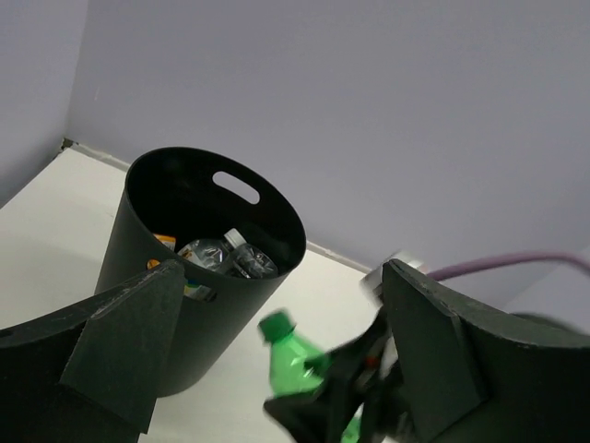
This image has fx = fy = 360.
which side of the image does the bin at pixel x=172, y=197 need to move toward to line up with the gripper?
right
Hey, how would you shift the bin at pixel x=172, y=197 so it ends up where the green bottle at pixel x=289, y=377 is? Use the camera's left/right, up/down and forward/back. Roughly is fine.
15 centimetres to the right, 17 centimetres down, 13 centimetres back
